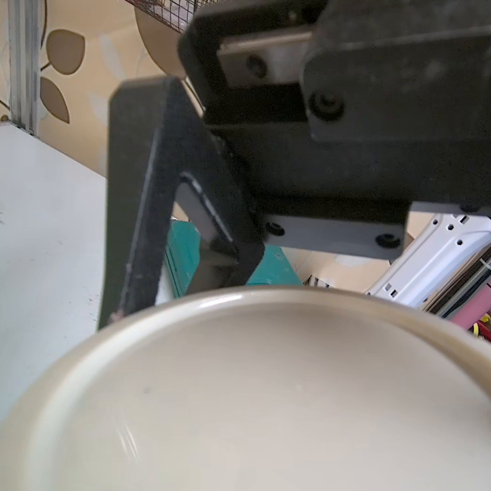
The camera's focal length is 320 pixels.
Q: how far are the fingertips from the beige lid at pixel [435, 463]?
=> About 5.5 centimetres from the beige lid at pixel [435, 463].
